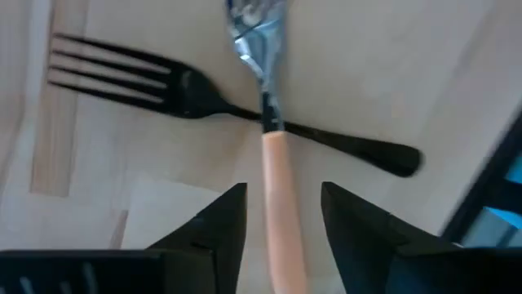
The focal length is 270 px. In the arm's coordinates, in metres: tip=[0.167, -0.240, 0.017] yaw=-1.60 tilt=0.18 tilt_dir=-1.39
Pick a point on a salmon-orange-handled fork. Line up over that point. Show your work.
Salmon-orange-handled fork: pixel (280, 203)
Where the gripper would land: (276, 175)
Offset right in the image ≈ 0.002 m
Offset up in the image ≈ -0.015 m
Image right, in the arm's axes = (cos(yaw), sin(yaw)) = (cos(-1.60), sin(-1.60)) = (-0.029, -1.000)
Image up, in the arm's axes = (-sin(yaw), cos(yaw)) = (1.000, -0.029)
Move = offset right × image right + offset up × image up = 0.002 × (-0.029, -1.000) + (-0.015) × (1.000, -0.029) = (-0.015, -0.002) m
Target = tip + move = (0.167, -0.240) + (-0.015, -0.002) = (0.152, -0.242) m
Distance to move = √((-0.015)² + (-0.002)²) = 0.015 m
Lined up before moving (within 0.02 m)? 0.015 < 0.02, so yes
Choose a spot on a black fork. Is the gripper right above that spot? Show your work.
Black fork: pixel (188, 86)
Where the gripper would land: (276, 175)
Offset right in the image ≈ -0.038 m
Offset up in the image ≈ 0.043 m
Image right, in the arm's axes = (cos(yaw), sin(yaw)) = (cos(-1.60), sin(-1.60)) = (-0.029, -1.000)
Image up, in the arm's axes = (-sin(yaw), cos(yaw)) = (1.000, -0.029)
Move = offset right × image right + offset up × image up = -0.038 × (-0.029, -1.000) + 0.043 × (1.000, -0.029) = (0.044, 0.037) m
Target = tip + move = (0.167, -0.240) + (0.044, 0.037) = (0.211, -0.203) m
Distance to move = √(0.044² + 0.037²) = 0.057 m
Lined up (within 0.02 m)? 0.057 ≥ 0.02, so no
